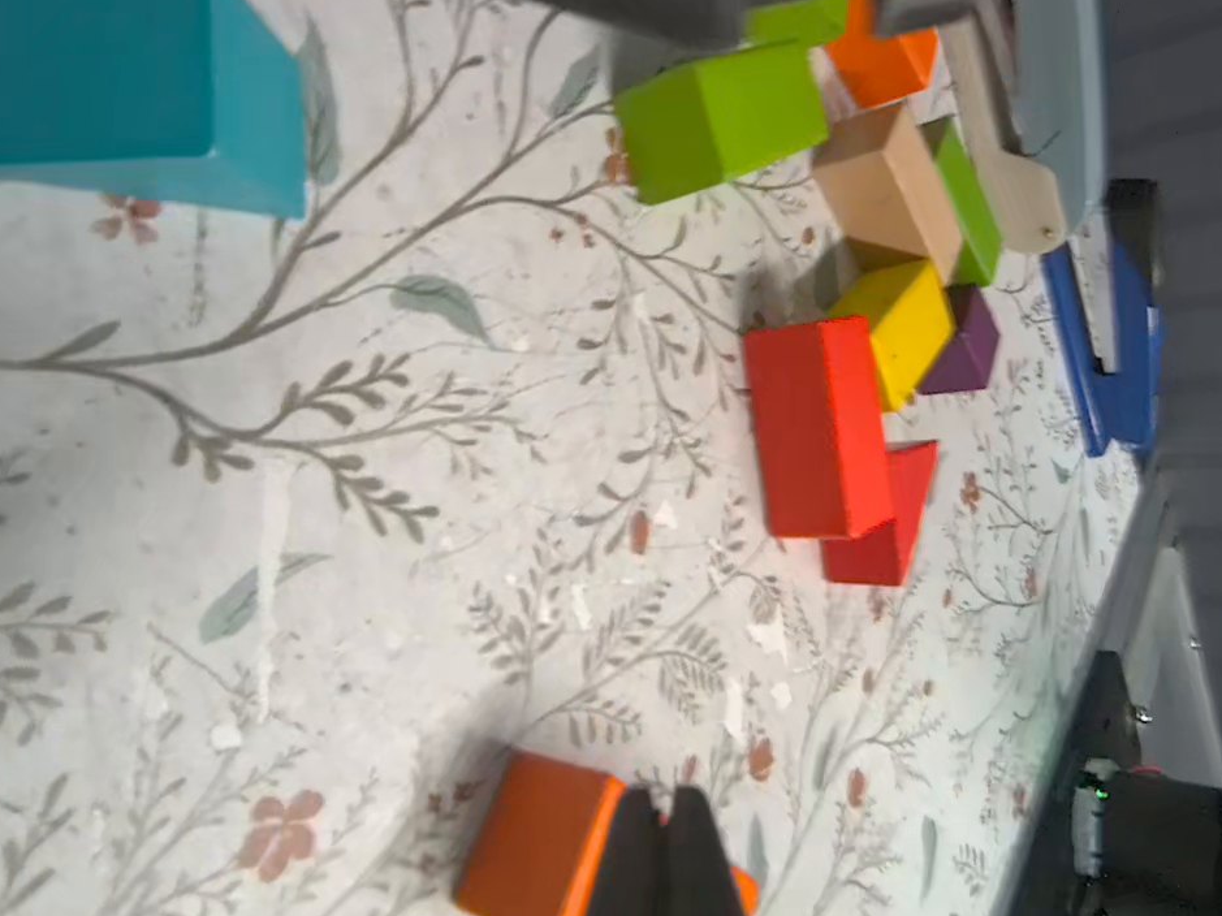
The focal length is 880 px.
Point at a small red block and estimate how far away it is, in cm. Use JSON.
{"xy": [808, 364], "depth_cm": 25.7}
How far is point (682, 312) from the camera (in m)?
0.251
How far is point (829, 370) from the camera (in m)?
0.254
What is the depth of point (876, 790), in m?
0.298
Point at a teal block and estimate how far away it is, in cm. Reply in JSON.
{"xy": [106, 72], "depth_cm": 12.5}
